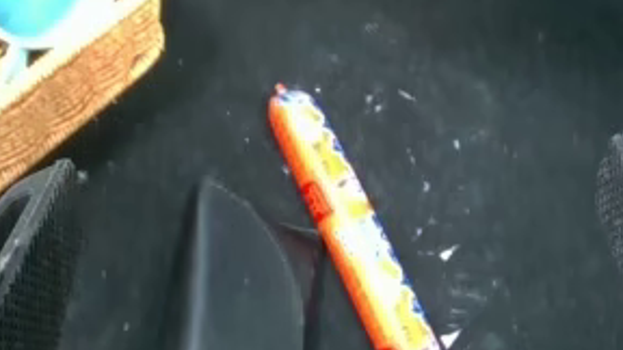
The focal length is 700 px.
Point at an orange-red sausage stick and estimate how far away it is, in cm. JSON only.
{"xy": [323, 171], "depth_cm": 34.9}
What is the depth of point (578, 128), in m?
0.414
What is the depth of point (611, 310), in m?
0.369
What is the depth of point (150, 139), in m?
0.367
